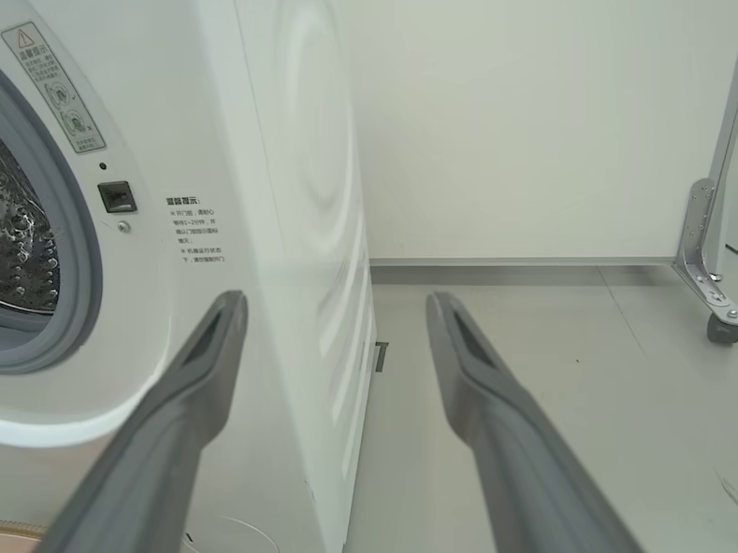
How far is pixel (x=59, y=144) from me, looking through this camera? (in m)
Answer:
about 0.258 meters
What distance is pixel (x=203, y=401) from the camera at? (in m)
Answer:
about 0.076 meters
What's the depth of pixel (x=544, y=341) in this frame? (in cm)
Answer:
about 81.6 centimeters
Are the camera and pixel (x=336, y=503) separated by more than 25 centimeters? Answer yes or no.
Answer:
yes
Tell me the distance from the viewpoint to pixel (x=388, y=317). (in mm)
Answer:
about 896 millimeters
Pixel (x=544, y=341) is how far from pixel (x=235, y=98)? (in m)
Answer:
about 0.715 meters
